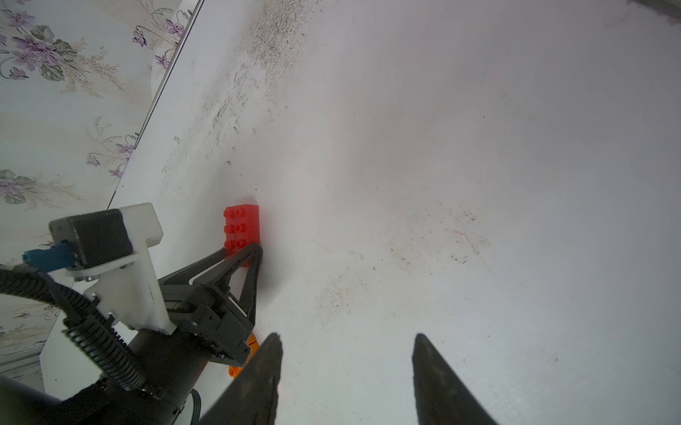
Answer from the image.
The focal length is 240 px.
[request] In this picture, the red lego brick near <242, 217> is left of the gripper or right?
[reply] left
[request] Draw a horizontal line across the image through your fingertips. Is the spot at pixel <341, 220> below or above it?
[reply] above
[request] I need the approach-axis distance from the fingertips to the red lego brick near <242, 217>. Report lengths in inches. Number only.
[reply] 6.7
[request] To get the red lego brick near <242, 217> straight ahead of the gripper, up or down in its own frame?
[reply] down
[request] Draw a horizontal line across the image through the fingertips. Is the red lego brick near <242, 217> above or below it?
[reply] above
